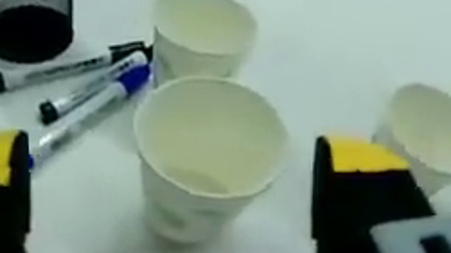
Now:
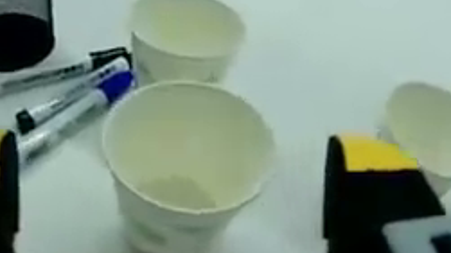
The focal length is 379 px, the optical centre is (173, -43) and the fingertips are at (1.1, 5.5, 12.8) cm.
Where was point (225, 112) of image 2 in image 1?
[241, 106]
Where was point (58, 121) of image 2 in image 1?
[79, 112]
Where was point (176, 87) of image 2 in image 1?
[197, 82]
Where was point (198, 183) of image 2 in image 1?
[214, 173]
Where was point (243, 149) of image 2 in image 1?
[257, 141]
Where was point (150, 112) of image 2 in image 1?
[173, 104]
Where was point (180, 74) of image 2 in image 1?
[200, 70]
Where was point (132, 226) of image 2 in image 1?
[153, 211]
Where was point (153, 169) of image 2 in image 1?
[175, 156]
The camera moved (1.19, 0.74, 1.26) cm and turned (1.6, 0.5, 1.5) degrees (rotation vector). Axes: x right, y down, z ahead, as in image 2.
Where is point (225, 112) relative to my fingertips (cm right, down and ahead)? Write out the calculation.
In image 1: (241, 106)
Lens distortion: too large to triangulate
Depth ≈ 17.3 cm
Right of the camera ≈ 2.5 cm
Down from the camera ≈ 7.6 cm
From the fingertips = (right, down, depth) − fingertips = (2.5, 7.6, 17.3) − (1.1, 5.5, 12.8) = (1.4, 2.1, 4.5) cm
Between the fingers? no
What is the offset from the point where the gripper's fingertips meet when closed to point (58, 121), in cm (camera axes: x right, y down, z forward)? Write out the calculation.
In image 1: (79, 112)
Lens distortion: too large to triangulate
Depth ≈ 22.3 cm
Right of the camera ≈ -7.5 cm
Down from the camera ≈ 10.7 cm
From the fingertips = (right, down, depth) − fingertips = (-7.5, 10.7, 22.3) − (1.1, 5.5, 12.8) = (-8.6, 5.2, 9.5) cm
Between the fingers? no
